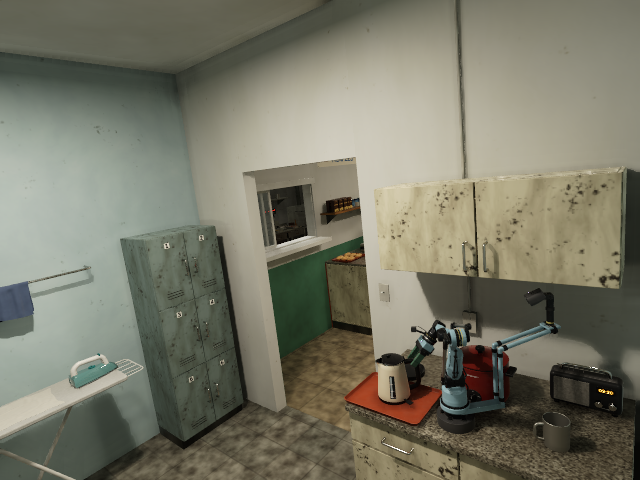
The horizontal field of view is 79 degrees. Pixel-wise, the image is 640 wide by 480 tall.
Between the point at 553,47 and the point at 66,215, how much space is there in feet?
10.03

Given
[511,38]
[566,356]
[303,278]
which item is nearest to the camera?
[511,38]

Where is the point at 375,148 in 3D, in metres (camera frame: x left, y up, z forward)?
(-0.324, 0.535, 2.266)

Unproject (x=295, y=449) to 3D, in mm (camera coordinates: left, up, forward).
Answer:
(185, -1585, 2933)

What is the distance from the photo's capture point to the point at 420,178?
212.8 centimetres

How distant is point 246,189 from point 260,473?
2086mm

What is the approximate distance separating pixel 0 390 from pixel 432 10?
3.39 metres

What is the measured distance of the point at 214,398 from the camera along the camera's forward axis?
10.632 feet

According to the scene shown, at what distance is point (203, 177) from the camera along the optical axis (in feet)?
11.13

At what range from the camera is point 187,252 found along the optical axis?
9.890 ft

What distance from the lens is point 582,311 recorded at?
1767 millimetres

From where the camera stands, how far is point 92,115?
2856 mm

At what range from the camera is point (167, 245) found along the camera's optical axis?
2.89 metres

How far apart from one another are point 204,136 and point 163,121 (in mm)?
373

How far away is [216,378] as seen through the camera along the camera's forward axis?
3.25m

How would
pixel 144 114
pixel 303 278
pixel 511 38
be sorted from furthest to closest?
pixel 303 278, pixel 144 114, pixel 511 38

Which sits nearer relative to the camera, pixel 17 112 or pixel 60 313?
pixel 17 112

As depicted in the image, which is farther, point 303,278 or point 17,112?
point 303,278

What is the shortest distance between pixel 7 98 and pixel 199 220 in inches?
62.25

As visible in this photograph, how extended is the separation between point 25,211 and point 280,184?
2.36 m

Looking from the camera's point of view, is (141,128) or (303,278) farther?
(303,278)

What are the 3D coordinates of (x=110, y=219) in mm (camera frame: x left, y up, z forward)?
(1605, 157, 2971)

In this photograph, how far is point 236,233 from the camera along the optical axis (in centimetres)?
326.1
